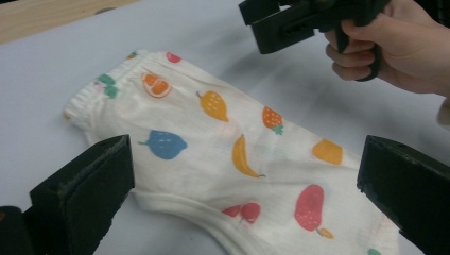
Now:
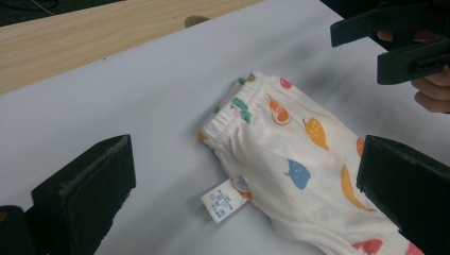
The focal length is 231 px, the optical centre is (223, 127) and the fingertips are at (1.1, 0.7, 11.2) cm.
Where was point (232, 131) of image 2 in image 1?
[92, 107]
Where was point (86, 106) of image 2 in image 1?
out of view
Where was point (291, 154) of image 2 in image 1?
[169, 127]
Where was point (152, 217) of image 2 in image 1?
out of view
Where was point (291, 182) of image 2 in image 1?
[147, 151]
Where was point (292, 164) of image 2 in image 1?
[156, 134]
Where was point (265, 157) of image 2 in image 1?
[119, 129]
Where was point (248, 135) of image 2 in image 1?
[108, 109]
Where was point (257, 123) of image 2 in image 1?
[125, 98]
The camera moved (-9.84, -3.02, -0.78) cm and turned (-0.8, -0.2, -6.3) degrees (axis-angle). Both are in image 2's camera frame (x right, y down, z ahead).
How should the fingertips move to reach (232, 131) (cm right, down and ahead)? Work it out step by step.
Same point in image 1: (92, 107)
Lens distortion: small
Corrected for the turn = (92, 107) rotated by (0.8, 0.2, 6.3) degrees = (96, 90)
Parallax in x = 96 − 232 = -136 px
Pixels from centre = 96 − 223 = -127 px
Depth = (focal length × move right − pixels from centre × move ahead) / parallax = (231 × (-9.84) − (-127) × (-0.78)) / (-136) = (-2273.04 − 99.06) / (-136) = -2372.1 / (-136) = 17.4 cm
Right of the camera = (x − centre x) × depth / focal length = (232 − 223) × 17.4 / 231 = 0.7 cm
Down from the camera = (y − centre y) × depth / focal length = (131 − 127) × 17.4 / 231 = 0.3 cm
From the fingertips = (right, down, depth) − fingertips = (0.7, 0.3, 17.4) − (1.1, 0.7, 11.2) = (-0.4, -0.4, 6.2) cm
Is that point where the fingertips would close? no
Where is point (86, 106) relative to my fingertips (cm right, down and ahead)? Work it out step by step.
Same point in image 1: out of view, so can't triangulate
Depth ≈ 17.8 cm
Right of the camera = (x − centre x) × depth / focal length = (86 − 223) × 17.8 / 231 = -10.6 cm
Down from the camera = (y − centre y) × depth / focal length = (106 − 127) × 17.8 / 231 = -1.6 cm
From the fingertips = (right, down, depth) − fingertips = (-10.6, -1.6, 17.8) − (1.1, 0.7, 11.2) = (-11.7, -2.3, 6.6) cm
Is that point where the fingertips would close? no
